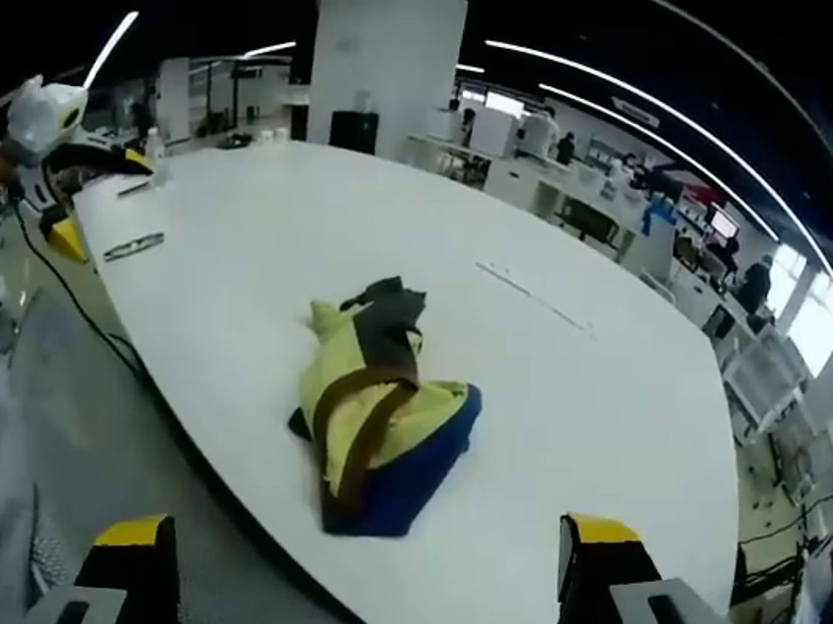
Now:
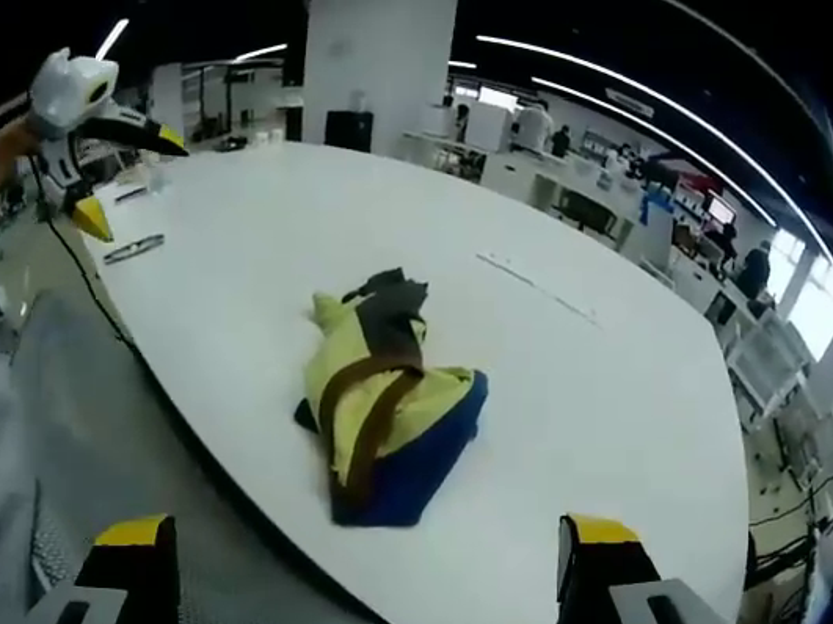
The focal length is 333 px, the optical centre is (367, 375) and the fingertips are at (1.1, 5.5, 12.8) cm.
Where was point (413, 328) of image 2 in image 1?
[409, 340]
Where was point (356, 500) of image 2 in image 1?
[348, 510]
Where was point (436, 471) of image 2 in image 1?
[427, 483]
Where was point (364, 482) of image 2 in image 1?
[356, 492]
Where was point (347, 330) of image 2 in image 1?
[343, 338]
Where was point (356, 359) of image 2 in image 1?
[352, 371]
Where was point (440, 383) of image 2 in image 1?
[433, 397]
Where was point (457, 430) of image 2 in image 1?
[449, 444]
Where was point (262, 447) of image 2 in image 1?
[256, 454]
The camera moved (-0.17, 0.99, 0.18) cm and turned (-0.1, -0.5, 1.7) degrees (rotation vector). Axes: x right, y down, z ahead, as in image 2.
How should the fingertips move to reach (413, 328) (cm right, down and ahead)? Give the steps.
Match in image 1: (409, 340)
Lens distortion: small
Without the rotation = (409, 340) rotated by (0.1, 0.5, -1.7) degrees = (411, 338)
Disparity in y = 338 − 328 = 10 px
Pixels from centre = 338 − 375 = -37 px
Depth = (focal length × move down − pixels from centre × move ahead) ÷ disparity = (333 × 0.99 − (-37) × 0.18) ÷ 10 = (329.67 − (-6.66)) ÷ 10 = 336.33 ÷ 10 = 33.6 cm
Right of the camera = (x − centre x) × depth ÷ focal length = (413 − 367) × 33.6 ÷ 333 = 4.6 cm
Down from the camera = (y − centre y) × depth ÷ focal length = (328 − 375) × 33.6 ÷ 333 = -4.7 cm
Offset = (right, down, depth) − fingertips = (4.6, -4.7, 33.6) − (1.1, 5.5, 12.8) = (3.5, -10.2, 20.8) cm
Between the fingers? no
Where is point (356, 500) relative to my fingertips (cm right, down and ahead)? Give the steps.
Match in image 1: (348, 510)
Lens distortion: too large to triangulate
Depth by eye ≈ 24.7 cm
Right of the camera ≈ -0.9 cm
Down from the camera ≈ 9.8 cm
Offset = (right, down, depth) − fingertips = (-0.9, 9.8, 24.7) − (1.1, 5.5, 12.8) = (-2.0, 4.3, 11.9) cm
Between the fingers? no
